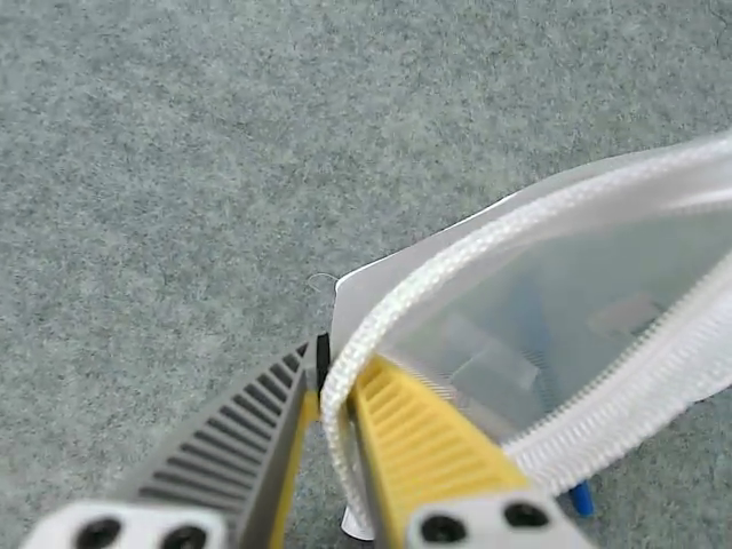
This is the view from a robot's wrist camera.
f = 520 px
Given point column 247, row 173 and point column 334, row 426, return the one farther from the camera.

Point column 247, row 173.

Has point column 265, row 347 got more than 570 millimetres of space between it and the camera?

Nope.

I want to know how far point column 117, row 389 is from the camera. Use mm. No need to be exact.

About 275 millimetres.

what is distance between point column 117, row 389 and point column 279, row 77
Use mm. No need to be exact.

About 189 millimetres.

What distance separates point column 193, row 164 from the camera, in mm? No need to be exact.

About 282 millimetres.

